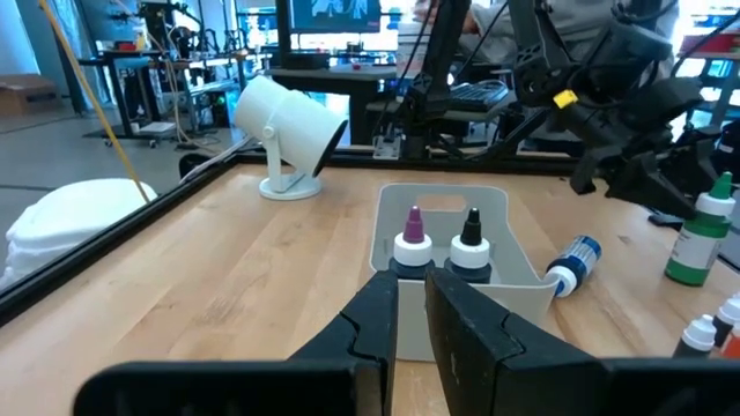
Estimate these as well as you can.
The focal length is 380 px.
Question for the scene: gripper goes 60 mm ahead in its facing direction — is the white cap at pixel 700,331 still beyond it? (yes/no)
yes
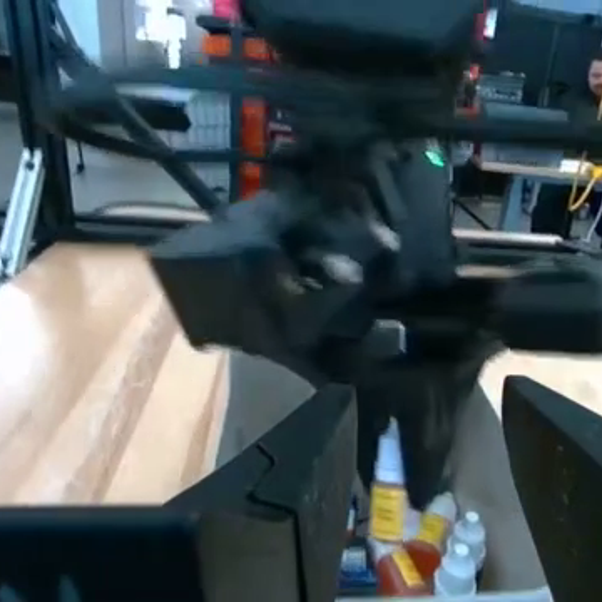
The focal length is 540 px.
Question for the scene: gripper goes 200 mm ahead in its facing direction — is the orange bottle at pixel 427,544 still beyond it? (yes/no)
no
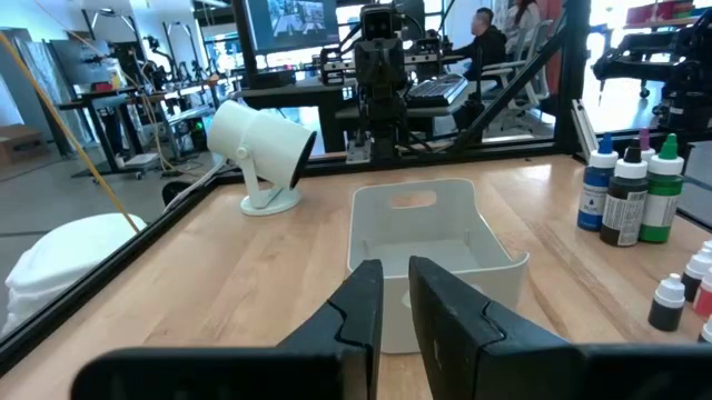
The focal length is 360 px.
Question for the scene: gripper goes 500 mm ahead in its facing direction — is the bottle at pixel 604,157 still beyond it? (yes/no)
no
